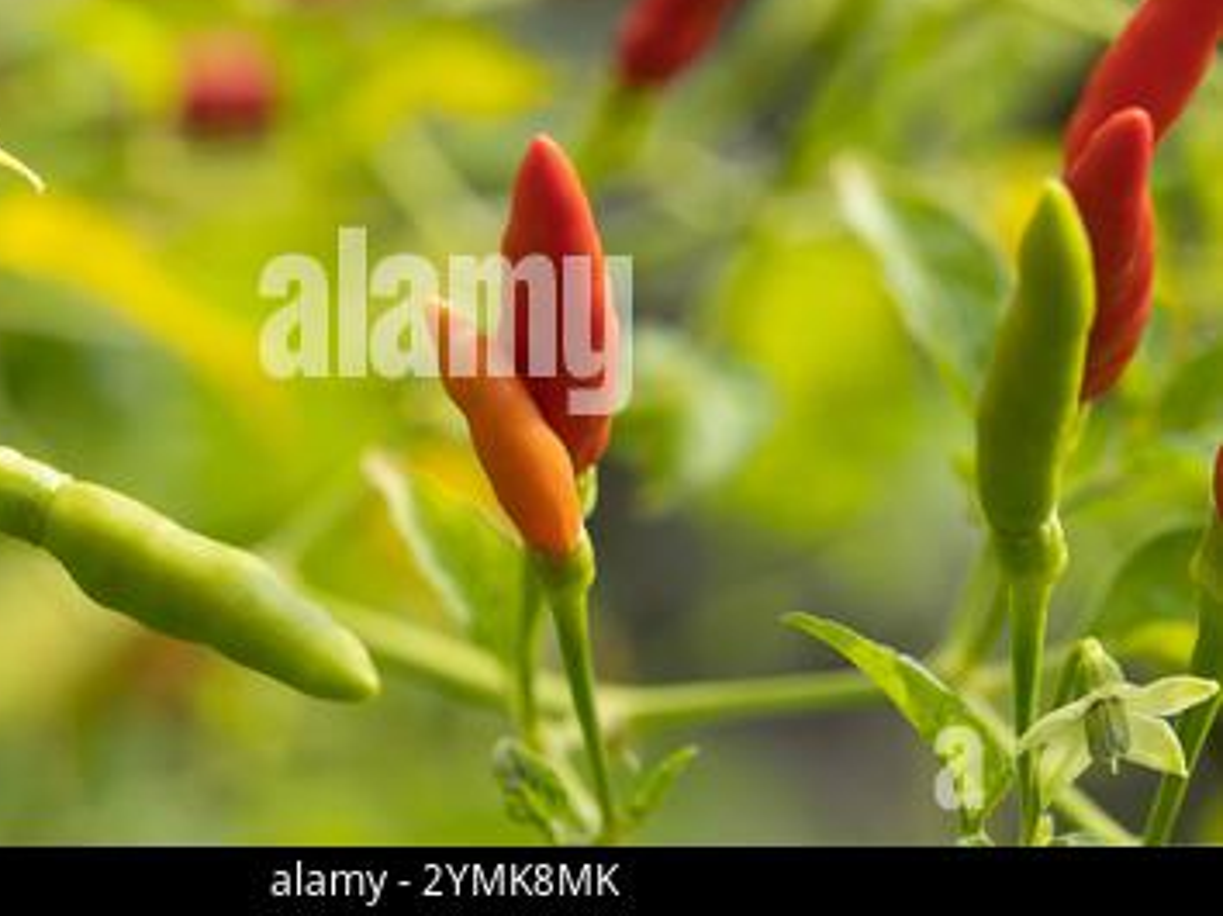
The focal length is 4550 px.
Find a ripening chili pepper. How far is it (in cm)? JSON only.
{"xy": [1034, 381], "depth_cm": 32.0}
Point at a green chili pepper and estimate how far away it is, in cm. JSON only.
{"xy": [122, 561], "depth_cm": 32.9}
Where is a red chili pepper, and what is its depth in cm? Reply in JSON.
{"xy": [575, 295], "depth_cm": 33.2}
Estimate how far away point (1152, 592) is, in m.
0.38
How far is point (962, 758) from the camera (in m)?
0.34
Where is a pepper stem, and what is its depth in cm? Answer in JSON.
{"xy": [582, 672], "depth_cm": 34.9}
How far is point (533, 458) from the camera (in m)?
0.34
